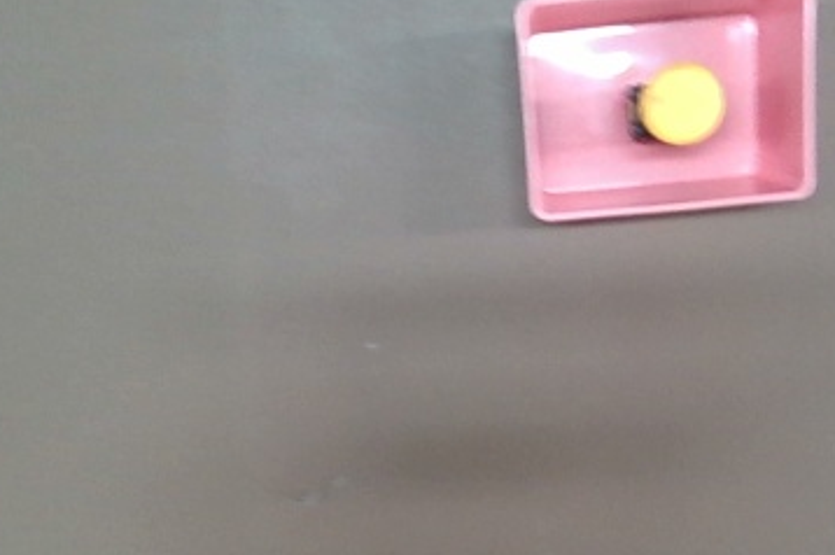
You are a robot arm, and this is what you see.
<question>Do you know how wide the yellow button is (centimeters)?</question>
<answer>4.2 centimetres</answer>
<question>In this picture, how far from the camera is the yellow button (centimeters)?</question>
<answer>44.2 centimetres</answer>
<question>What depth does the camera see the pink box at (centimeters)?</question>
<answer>51.0 centimetres</answer>
